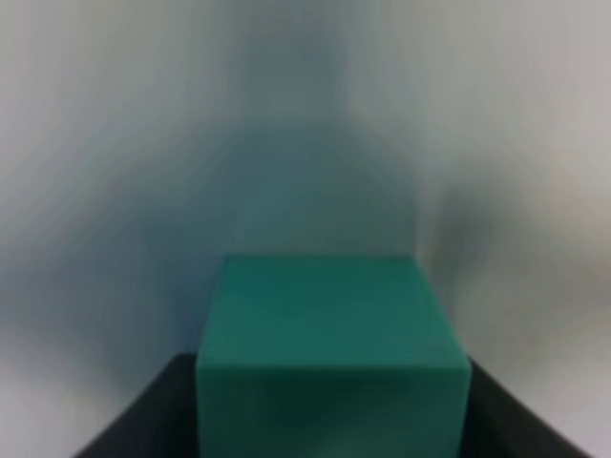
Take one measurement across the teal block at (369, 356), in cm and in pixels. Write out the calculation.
True span ≈ 4.3 cm
Edges: (198, 356), (465, 356)
Span in pixels = 465 − 198 = 267 px
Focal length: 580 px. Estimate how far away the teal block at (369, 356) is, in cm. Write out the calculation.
Distance from the camera = focal length × true span ÷ span in pixels = 580 × 4.3 ÷ 267 = 9.3 cm
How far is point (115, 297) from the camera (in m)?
0.13
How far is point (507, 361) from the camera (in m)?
0.14
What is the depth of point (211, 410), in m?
0.09
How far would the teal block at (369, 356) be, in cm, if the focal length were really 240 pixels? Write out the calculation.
Distance from the camera = focal length × true span ÷ span in pixels = 240 × 4.3 ÷ 267 = 3.9 cm
